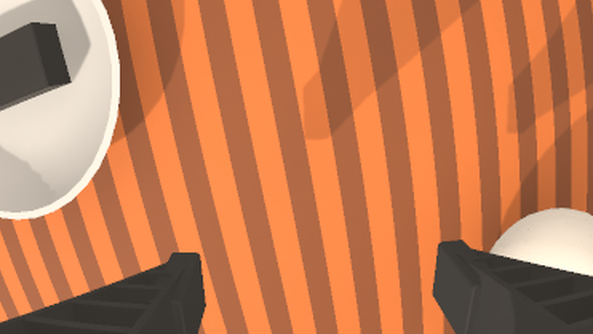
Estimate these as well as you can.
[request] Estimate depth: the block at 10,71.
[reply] 133 mm or so.
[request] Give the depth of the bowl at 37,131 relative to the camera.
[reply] I'd estimate 159 mm.
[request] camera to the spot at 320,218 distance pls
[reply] Roughly 177 mm.
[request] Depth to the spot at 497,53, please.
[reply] It's about 162 mm away.
